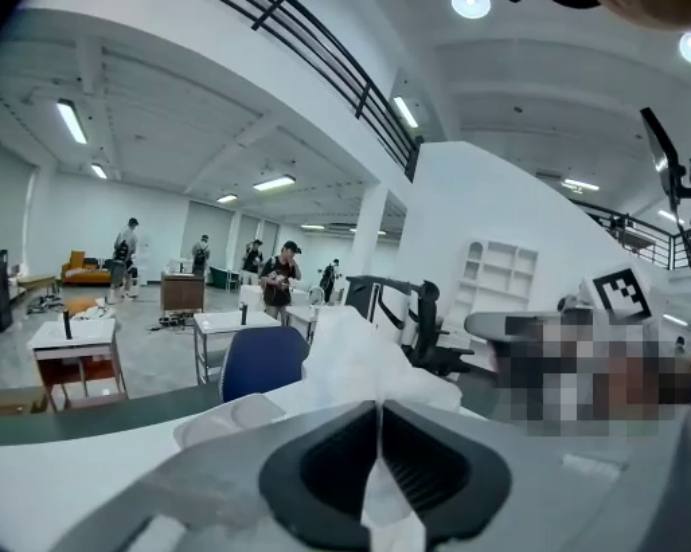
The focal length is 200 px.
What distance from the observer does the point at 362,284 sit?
213.1 cm

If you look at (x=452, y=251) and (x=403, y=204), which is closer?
(x=452, y=251)

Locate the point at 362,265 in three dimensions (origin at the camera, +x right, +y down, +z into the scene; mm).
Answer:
(218, -142, 2653)

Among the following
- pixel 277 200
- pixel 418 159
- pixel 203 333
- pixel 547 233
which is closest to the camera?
pixel 203 333

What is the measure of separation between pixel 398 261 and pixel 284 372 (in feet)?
9.248

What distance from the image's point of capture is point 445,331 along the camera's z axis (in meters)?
2.059

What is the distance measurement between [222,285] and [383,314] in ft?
17.180

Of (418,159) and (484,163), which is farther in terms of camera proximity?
(418,159)

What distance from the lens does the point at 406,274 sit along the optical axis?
10.227ft

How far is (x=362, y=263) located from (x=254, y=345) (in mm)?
2046

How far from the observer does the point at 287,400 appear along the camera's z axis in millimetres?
492

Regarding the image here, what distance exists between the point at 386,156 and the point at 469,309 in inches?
94.09

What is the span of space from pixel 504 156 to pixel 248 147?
6553 millimetres

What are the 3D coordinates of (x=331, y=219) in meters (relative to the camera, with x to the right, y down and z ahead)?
(-0.391, -1.520, 5.451)

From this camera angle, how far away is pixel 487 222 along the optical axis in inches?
96.53

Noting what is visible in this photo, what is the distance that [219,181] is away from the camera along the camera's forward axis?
13.518 ft

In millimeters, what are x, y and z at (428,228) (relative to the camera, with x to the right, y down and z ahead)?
(1268, -757, 2980)

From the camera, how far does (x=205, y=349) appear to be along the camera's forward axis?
4.499 feet

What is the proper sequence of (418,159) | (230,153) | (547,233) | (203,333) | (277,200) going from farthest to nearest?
1. (277,200)
2. (418,159)
3. (230,153)
4. (547,233)
5. (203,333)

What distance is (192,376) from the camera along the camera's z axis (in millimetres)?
1790

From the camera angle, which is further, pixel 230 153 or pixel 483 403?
pixel 230 153

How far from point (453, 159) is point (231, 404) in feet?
12.470

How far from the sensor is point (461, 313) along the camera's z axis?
253.8cm
